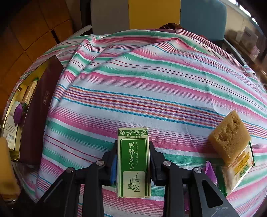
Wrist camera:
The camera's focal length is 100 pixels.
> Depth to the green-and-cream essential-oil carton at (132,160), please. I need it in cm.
9.1 centimetres
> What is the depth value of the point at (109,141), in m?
0.132 metres
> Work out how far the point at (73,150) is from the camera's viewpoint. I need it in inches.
5.0 inches
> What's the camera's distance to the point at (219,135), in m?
0.100 metres
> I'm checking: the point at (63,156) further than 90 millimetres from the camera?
Yep
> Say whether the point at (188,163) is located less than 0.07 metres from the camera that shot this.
Nope
